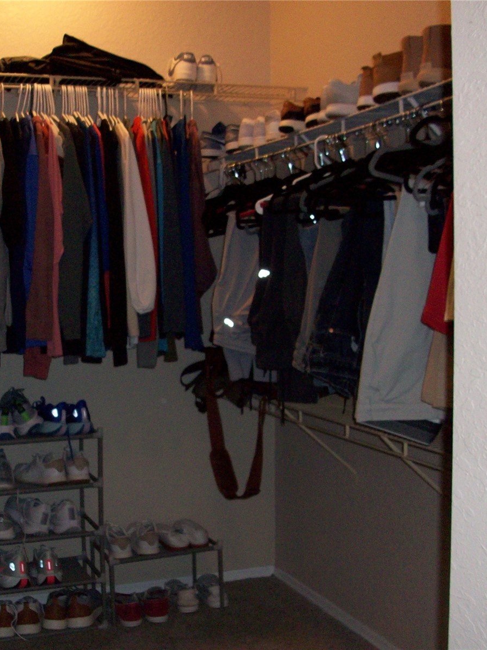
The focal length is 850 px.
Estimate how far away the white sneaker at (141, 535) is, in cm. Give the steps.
Edges: (143, 521), (143, 555)
Real span across the view ≈ 13.8 cm
Span in the image = 555 - 521 = 34 px
Distance from the camera = focal length × real span / span in the image = 850 × 13.8 / 34 = 345.0 cm
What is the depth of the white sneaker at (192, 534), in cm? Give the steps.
Edges: (180, 518), (205, 545)
Real span across the view ≈ 15.0 cm
Span in the image = √((205 - 180)² + (545 - 518)²) = 37 px
Distance from the camera = focal length × real span / span in the image = 850 × 15.0 / 37 = 344.6 cm
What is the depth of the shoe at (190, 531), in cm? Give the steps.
Edges: (180, 519), (205, 545)
Real span across the view ≈ 14.9 cm
Span in the image = √((205 - 180)² + (545 - 519)²) = 36 px
Distance from the camera = focal length × real span / span in the image = 850 × 14.9 / 36 = 351.8 cm
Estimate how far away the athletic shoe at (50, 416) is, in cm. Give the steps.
Edges: (43, 396), (43, 435)
Real span across the view ≈ 14.8 cm
Span in the image = 435 - 396 = 39 px
Distance from the camera = focal length × real span / span in the image = 850 × 14.8 / 39 = 322.6 cm
